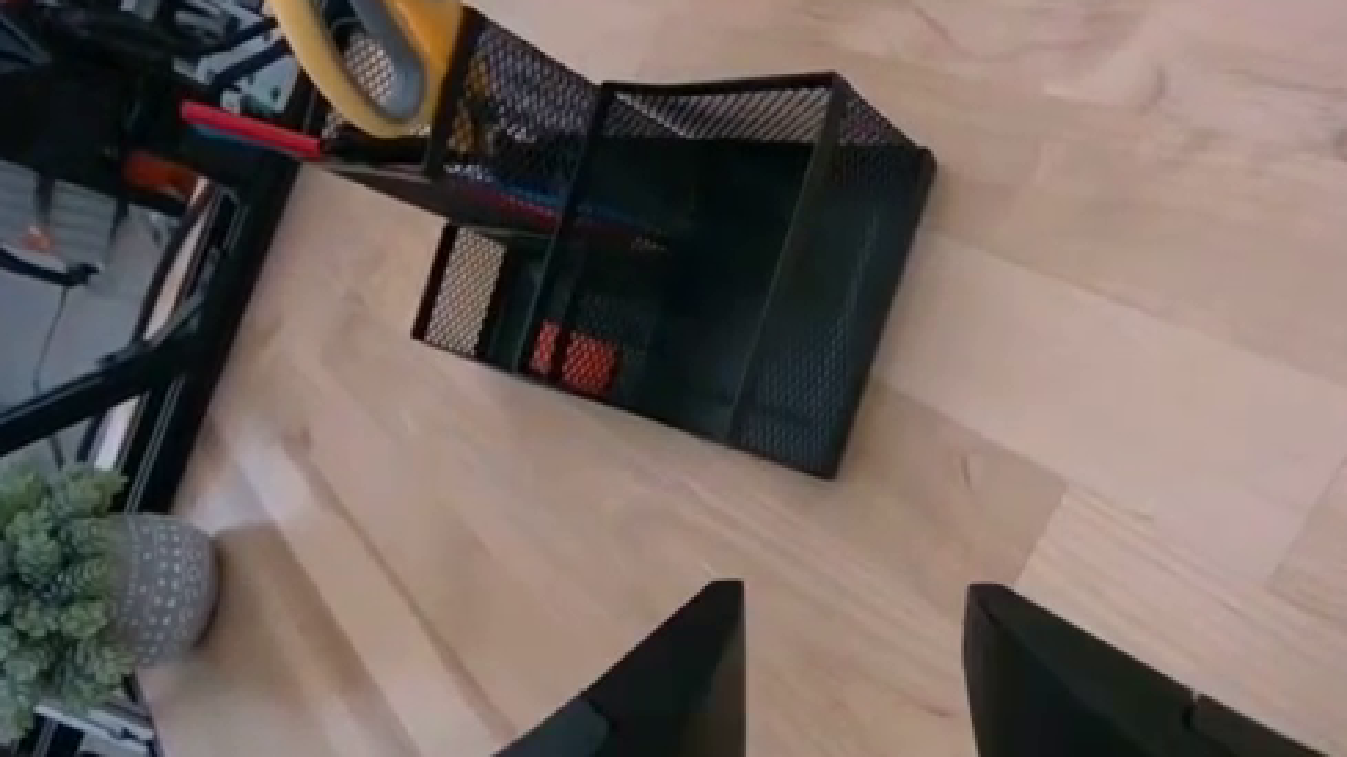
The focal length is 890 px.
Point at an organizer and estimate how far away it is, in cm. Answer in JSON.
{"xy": [684, 216], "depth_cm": 33.0}
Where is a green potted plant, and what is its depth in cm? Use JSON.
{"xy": [53, 595], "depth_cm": 46.2}
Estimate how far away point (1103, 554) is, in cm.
22.3
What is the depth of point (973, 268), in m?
0.259
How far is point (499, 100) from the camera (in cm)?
27.8
